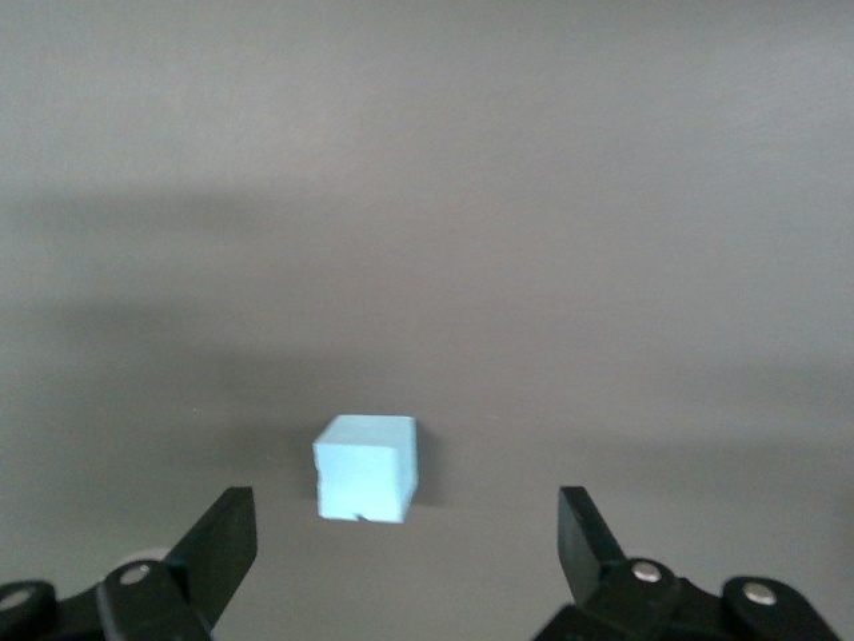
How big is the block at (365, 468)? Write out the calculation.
Actual span ~ 7.8 cm
Endpoints: (365, 415), (365, 518)
Apparent span = 518 - 415 = 103 px
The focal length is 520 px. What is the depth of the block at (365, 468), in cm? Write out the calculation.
Distance = focal length * actual span / apparent span = 520 * 7.8 / 103 = 39.4 cm
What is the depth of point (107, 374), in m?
0.444
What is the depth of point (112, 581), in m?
0.104
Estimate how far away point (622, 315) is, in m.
0.387
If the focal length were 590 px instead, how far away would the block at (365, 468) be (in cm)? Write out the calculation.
Distance = focal length * actual span / apparent span = 590 * 7.8 / 103 = 44.7 cm
